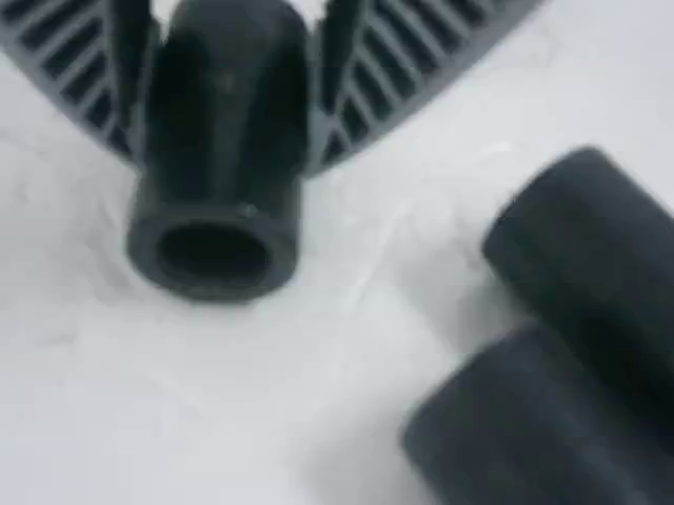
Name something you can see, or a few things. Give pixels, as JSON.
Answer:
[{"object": "black sleeve", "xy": [216, 247]}]

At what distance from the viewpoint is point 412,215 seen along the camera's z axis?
0.396 ft
